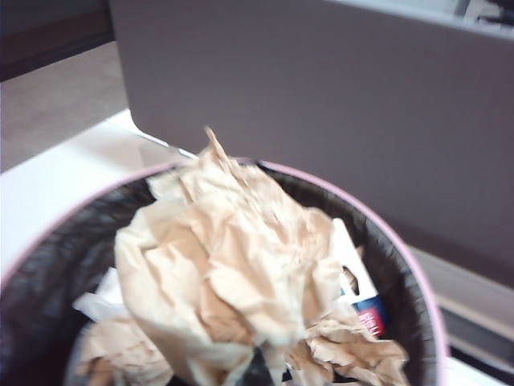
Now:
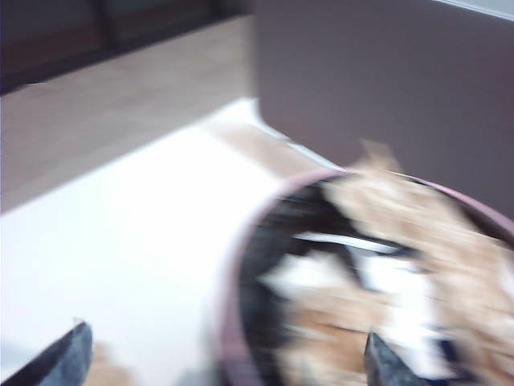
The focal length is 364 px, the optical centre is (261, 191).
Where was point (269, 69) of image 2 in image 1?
[137, 71]
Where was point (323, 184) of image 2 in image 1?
[148, 179]
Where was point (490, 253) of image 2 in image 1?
[320, 228]
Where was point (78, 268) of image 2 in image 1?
out of view
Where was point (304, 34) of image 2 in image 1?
[163, 29]
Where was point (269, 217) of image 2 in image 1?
[80, 226]
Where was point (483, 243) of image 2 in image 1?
[314, 218]
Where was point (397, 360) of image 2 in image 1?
on the gripper
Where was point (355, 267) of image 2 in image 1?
hidden
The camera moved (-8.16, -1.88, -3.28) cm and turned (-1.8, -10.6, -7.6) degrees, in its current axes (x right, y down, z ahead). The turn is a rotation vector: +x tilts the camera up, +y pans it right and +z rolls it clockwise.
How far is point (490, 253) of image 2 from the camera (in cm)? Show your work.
Same point in image 1: (320, 228)
Lens distortion: small
Without the rotation = (320, 228) rotated by (1.8, 10.6, 7.6) degrees = (387, 230)
Disparity in x = 387 - 490 = -103 px
Pixels from centre = 387 - 261 = 126 px
Depth = (focal length * move right - pixels from centre * move ahead) / disparity = (364 * (-8.16) - 126 * (-3.28)) / (-103) = (-2970.24 - (-413.28)) / (-103) = -2556.96 / (-103) = 24.8 cm
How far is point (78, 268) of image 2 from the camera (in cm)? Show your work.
Same point in image 1: out of view, so can't triangulate
Depth: about 56.0 cm
